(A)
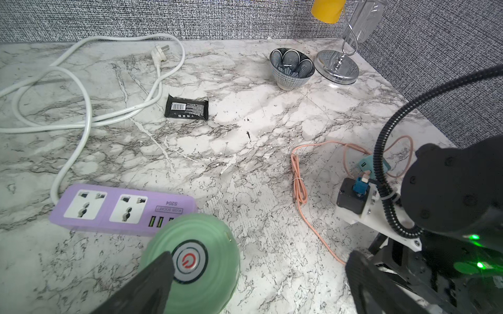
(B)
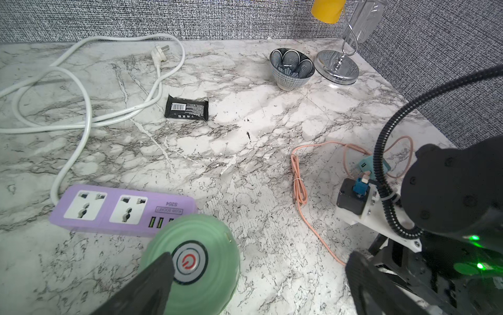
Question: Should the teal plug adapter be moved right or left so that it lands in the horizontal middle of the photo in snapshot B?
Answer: Left.

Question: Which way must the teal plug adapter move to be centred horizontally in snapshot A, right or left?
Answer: Left.

